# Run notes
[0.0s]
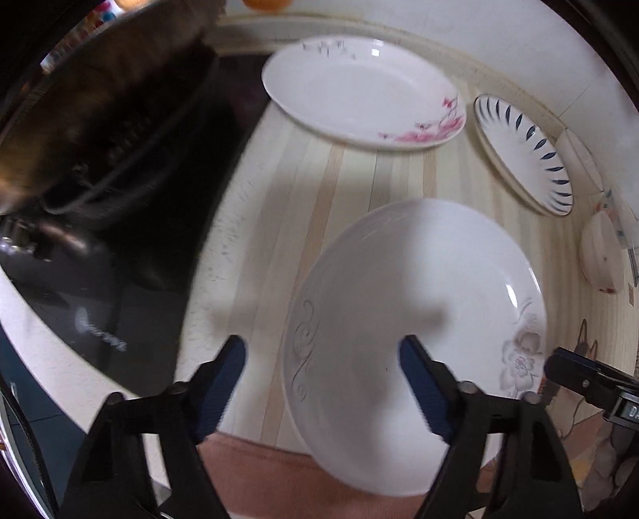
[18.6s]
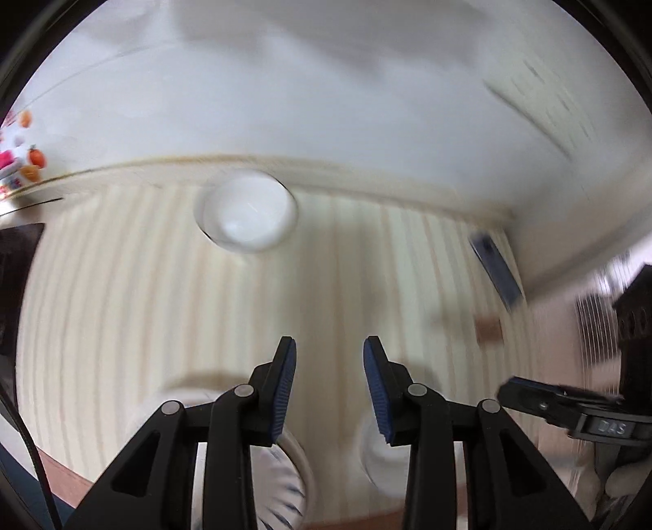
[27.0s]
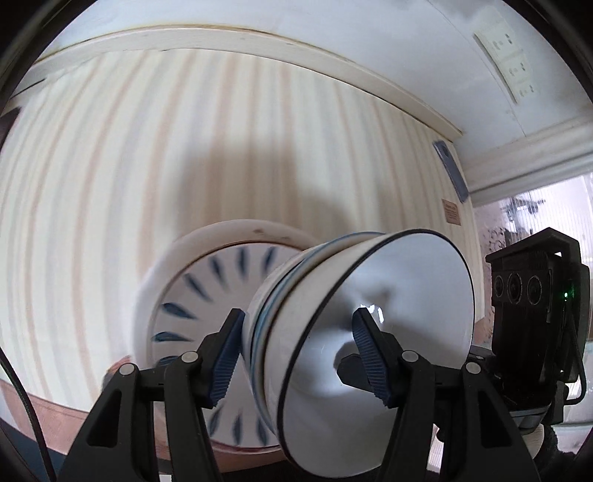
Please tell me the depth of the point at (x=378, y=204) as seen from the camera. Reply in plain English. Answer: That's 11.1 in.
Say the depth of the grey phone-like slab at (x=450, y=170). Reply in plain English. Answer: Approximately 15.5 in.
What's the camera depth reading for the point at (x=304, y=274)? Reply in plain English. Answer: It's 3.4 in away.
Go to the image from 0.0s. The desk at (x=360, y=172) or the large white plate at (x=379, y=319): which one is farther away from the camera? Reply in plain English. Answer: Looks like the desk.
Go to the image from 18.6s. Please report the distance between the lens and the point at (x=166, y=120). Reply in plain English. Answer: The depth is 8.5 in.
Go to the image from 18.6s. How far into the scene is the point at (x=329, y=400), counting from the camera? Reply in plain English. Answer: The camera is 10.4 in from the point at (x=329, y=400).
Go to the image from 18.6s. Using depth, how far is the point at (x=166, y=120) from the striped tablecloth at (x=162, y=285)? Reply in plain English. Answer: My estimate is 8.3 in.
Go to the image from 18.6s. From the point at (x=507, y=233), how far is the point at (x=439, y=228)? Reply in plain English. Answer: Around 9.4 in, point to point.
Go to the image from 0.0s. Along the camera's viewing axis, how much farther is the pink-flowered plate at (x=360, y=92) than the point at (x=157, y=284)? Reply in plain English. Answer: Approximately 2.1 in.
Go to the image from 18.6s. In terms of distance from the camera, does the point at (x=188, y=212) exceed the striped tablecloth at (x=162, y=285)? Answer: yes
